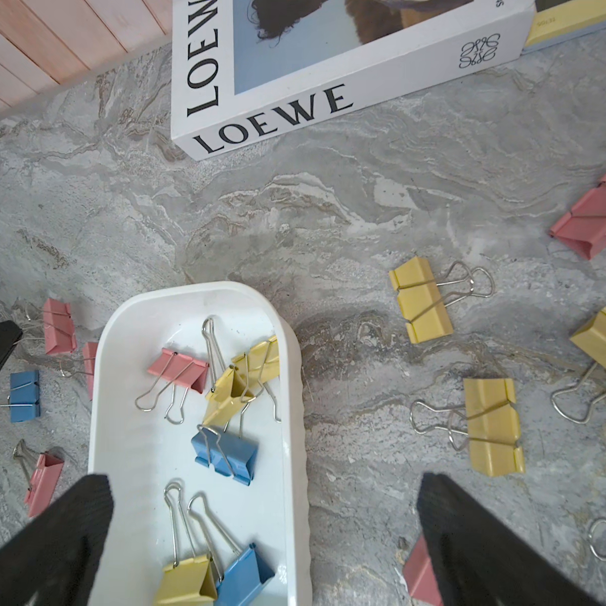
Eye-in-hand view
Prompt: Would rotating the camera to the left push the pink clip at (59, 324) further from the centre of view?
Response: no

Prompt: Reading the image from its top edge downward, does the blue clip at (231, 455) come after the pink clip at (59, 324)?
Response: yes

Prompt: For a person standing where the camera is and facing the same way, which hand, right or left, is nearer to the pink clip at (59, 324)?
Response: left

